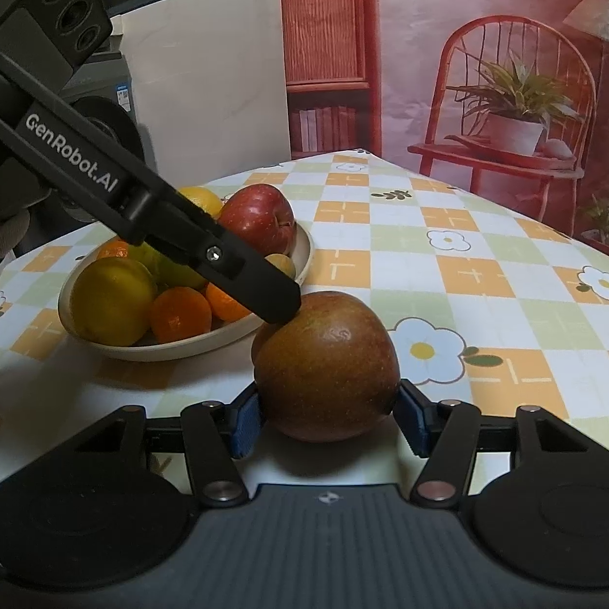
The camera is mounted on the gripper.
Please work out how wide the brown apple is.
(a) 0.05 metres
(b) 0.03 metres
(a) 0.05 metres

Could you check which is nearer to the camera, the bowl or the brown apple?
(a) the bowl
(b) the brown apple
(b) the brown apple

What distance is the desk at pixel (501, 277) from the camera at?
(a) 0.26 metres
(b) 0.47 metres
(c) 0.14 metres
(a) 0.26 metres

